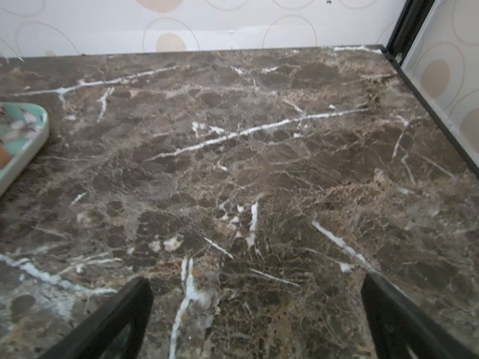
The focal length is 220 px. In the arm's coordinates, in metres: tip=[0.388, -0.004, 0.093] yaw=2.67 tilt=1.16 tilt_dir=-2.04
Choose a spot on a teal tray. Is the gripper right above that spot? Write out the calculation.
Teal tray: pixel (18, 121)
Spot straight below the gripper: (257, 314)
Error right in the image: about -0.293 m
Error up in the image: about 0.192 m
Image right, in the arm's axes = (cos(yaw), sin(yaw)) = (cos(2.67), sin(2.67)) = (-0.891, 0.454)
Image up, in the arm's axes = (-sin(yaw), cos(yaw)) = (-0.454, -0.891)
Move = error right * image right + error up * image up = -0.293 * (-0.891, 0.454) + 0.192 * (-0.454, -0.891) = (0.174, -0.304) m
Target = tip + move = (0.388, -0.004) + (0.174, -0.304) = (0.562, -0.308) m
Distance to move = sqrt(0.174^2 + (-0.304)^2) = 0.350 m
Lined up (within 0.02 m)? 0.350 >= 0.02, so no
